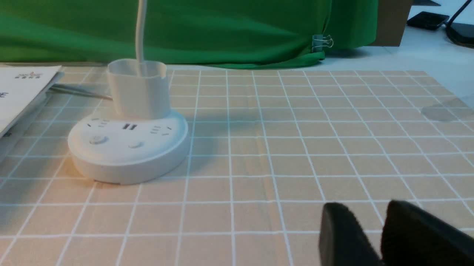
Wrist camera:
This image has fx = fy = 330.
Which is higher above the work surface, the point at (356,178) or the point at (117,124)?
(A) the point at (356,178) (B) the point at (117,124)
(B)
